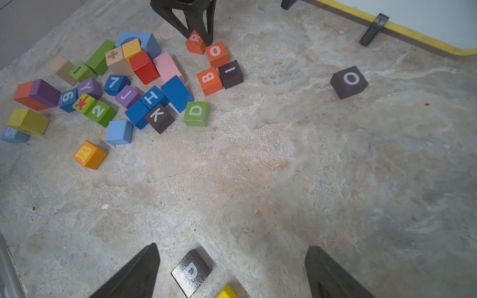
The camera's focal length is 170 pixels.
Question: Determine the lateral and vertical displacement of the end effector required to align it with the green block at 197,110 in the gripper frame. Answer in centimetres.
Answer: left by 5.0; up by 3.8

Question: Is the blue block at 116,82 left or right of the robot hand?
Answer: left

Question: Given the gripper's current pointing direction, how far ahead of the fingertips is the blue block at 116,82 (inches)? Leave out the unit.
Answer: 9.3

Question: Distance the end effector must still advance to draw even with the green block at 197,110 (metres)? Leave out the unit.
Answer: 0.178

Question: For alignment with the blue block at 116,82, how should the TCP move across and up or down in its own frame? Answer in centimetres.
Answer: left by 19.2; up by 6.9

